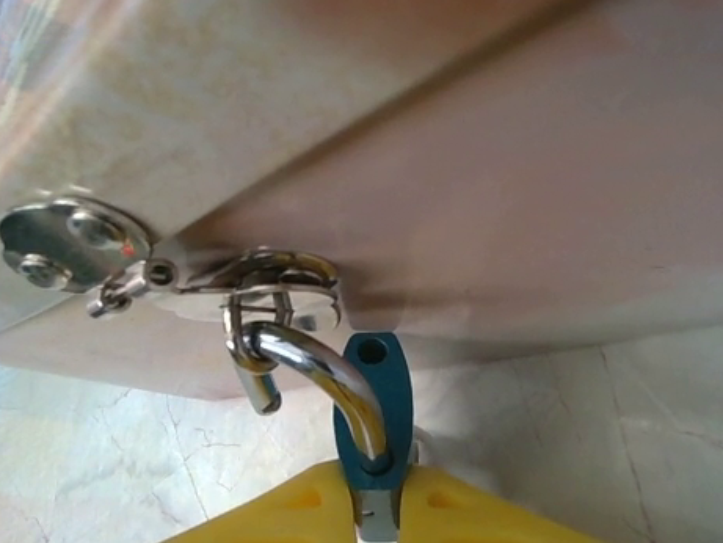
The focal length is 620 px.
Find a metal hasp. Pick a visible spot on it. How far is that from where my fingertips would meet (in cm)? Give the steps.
Where the fingertips would meet: pixel (377, 501), depth ≈ 9.3 cm
Metal hasp: pixel (66, 244), depth ≈ 6.6 cm
Forward = object depth - fingertip depth = 6.6 - 9.3 = -2.7 cm
Right of the fingertips ≈ -3.4 cm
Down from the fingertips ≈ -3.8 cm
Total distance = √(forward² + right² + down²) = √((-2.7)² + (-3.4)² + (-3.8)²) = 5.8 cm
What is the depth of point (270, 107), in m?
0.050
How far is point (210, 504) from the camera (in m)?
0.169
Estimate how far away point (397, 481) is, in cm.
8.6
